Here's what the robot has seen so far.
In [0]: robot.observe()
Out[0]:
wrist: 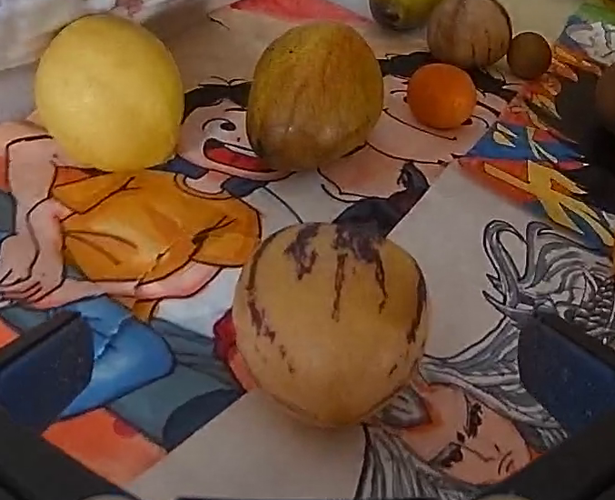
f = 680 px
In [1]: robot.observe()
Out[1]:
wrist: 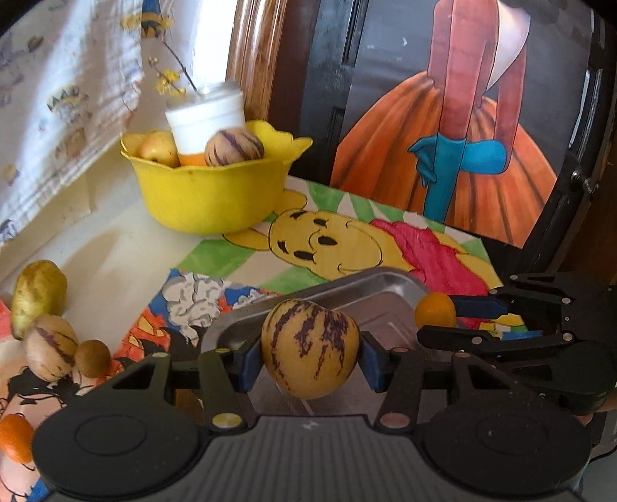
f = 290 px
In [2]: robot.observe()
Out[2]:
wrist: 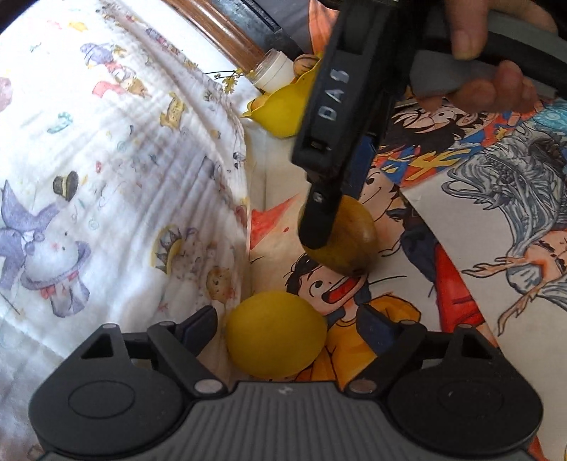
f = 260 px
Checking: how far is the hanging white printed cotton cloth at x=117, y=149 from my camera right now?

12.2 cm.

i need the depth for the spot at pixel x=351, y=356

14.3 cm.

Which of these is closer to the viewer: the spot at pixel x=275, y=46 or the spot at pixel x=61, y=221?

The spot at pixel x=61, y=221.

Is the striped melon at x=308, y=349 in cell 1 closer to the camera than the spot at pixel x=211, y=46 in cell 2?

Yes.

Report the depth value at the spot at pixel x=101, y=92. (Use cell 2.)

12.2 cm.

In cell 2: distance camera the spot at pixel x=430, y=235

15.6 cm.

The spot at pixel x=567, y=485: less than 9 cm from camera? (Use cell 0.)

Yes.

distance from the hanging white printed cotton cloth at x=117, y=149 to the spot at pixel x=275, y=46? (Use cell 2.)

77.7 cm.

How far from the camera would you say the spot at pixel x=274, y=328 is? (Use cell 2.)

13.6 cm.

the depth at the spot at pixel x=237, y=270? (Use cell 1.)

26.7 cm.

